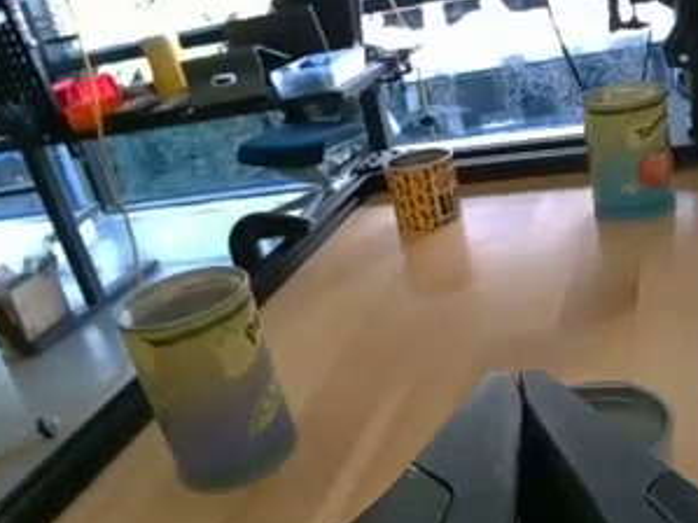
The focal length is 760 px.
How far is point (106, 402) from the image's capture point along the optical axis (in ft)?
1.580

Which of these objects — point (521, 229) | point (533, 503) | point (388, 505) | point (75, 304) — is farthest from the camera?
point (75, 304)

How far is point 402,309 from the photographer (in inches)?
21.41

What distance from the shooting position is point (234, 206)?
378.9 cm

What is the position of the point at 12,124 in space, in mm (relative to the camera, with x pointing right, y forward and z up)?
(-975, 2344, 400)

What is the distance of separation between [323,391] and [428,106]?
2.952m

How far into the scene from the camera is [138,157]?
4.046 m

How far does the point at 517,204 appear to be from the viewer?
0.689 metres

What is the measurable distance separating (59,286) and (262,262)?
2.625 metres

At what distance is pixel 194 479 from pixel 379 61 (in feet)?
6.662

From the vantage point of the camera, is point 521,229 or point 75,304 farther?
point 75,304

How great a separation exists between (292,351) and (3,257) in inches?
150.10

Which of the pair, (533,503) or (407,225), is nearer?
(533,503)

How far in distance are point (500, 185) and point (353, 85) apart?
53.68 inches

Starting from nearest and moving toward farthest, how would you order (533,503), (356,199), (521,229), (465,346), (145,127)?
(533,503) → (465,346) → (521,229) → (356,199) → (145,127)

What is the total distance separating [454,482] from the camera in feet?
0.228

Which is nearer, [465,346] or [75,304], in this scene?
[465,346]

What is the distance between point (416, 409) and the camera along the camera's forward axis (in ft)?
1.387

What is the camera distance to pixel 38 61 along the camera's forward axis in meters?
2.268

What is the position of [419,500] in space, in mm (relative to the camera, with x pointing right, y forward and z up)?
(6, 66, -21)

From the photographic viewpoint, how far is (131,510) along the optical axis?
407 millimetres

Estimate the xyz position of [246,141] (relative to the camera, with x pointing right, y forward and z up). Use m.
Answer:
(-0.426, 3.304, 0.511)

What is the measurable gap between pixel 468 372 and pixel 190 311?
164mm
